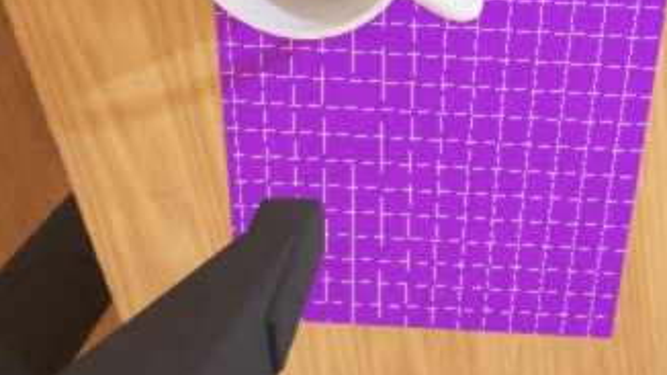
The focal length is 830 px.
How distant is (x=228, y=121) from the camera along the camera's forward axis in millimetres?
462

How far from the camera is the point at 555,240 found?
46.6 centimetres

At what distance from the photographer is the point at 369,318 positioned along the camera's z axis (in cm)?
51.0

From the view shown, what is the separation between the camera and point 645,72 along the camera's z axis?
411 millimetres

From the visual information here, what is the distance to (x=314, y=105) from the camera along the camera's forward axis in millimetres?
449

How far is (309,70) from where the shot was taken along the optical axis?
0.440m

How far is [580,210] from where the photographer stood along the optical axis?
45.4 cm

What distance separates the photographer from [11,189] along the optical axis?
5.118 ft

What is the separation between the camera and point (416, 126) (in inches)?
17.55
